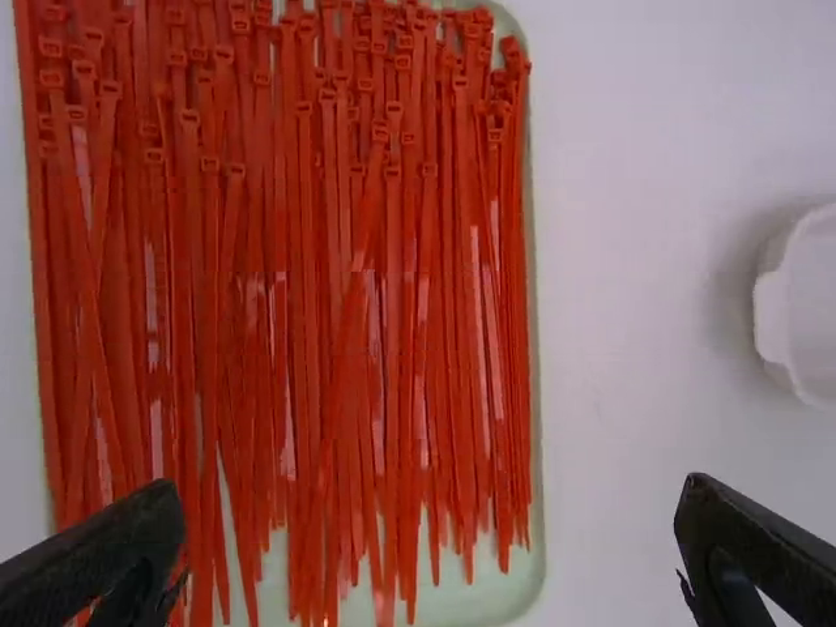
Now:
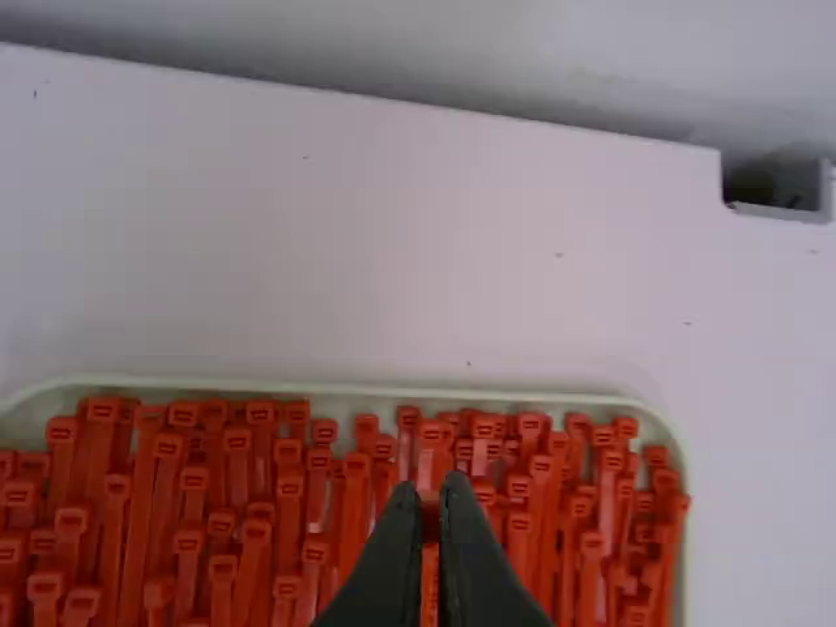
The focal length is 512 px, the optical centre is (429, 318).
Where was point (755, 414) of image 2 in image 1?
[585, 30]
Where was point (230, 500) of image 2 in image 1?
[203, 40]
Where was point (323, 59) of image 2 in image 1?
out of view
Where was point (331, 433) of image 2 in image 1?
[269, 2]
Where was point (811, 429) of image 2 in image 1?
[628, 45]
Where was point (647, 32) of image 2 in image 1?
out of view
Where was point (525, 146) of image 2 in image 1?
out of view
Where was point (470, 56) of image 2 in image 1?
out of view
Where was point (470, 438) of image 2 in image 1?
[370, 13]
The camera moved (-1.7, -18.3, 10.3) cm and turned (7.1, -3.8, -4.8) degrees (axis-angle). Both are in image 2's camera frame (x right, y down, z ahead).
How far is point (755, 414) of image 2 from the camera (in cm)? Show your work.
Match in image 1: (585, 30)
Lens distortion: small
Corrected for the turn = (585, 30) rotated by (-7.1, 3.8, 4.8) degrees = (633, 117)
Parallax in y = 117 - 414 = -297 px
Pixels from centre = 117 - 318 = -201 px
Depth = (focal length · move down - pixels from centre · move ahead) / parallax = (512 · (-18.3) - (-201) · 10.3) / (-297) = (-9369.6 - (-2070.3)) / (-297) = -7299.3 / (-297) = 24.6 cm
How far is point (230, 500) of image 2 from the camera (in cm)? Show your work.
Match in image 1: (203, 40)
Lens distortion: small
Corrected for the turn = (203, 40) rotated by (-7.1, 3.8, 4.8) degrees = (273, 108)
Parallax in y = 108 - 500 = -392 px
Pixels from centre = 108 - 318 = -210 px
Depth = (focal length · move down - pixels from centre · move ahead) / parallax = (512 · (-18.3) - (-210) · 10.3) / (-392) = (-9369.6 - (-2163)) / (-392) = -7206.6 / (-392) = 18.4 cm
